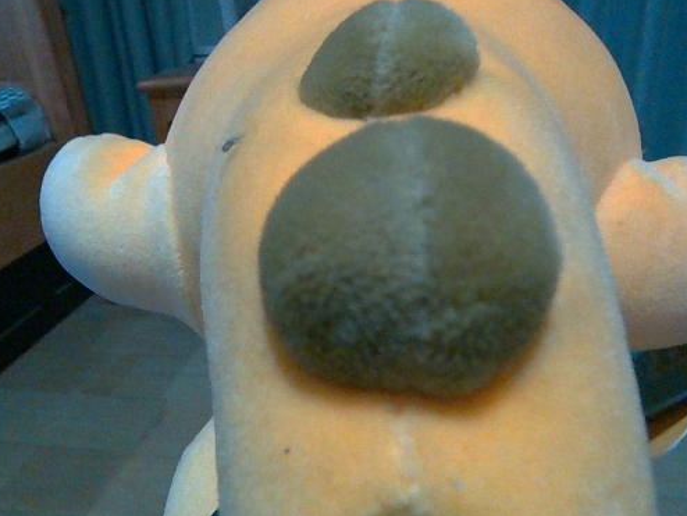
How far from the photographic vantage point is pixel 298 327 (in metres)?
0.05

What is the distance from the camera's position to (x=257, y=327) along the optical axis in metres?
0.06

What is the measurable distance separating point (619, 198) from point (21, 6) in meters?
1.29

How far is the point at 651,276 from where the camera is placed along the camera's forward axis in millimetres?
100

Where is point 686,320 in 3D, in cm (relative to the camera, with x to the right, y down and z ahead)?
(6.3, 1.1, 10.3)

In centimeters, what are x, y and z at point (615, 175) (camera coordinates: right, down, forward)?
(5.2, -1.6, 10.5)

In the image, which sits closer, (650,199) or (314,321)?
(314,321)

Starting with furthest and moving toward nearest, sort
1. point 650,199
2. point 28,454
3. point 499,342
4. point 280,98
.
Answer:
point 28,454, point 650,199, point 280,98, point 499,342

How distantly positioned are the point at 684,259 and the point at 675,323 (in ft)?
0.04

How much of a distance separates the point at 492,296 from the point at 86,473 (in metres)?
0.97

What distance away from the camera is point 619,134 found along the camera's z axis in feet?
0.35

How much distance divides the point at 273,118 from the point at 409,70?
0.059 ft

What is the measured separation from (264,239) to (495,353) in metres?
0.02

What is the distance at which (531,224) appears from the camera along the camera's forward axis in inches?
2.05

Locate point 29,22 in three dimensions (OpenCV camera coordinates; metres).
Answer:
(-0.638, -0.479, 1.091)

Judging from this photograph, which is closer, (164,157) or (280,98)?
(280,98)

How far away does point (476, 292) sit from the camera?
48 millimetres

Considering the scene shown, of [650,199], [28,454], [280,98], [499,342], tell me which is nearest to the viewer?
[499,342]

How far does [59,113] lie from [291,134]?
130.9 cm

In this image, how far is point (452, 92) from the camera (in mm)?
62

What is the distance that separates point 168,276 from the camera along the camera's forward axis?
109 mm

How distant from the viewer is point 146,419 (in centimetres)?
95.9

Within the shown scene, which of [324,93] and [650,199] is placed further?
[650,199]
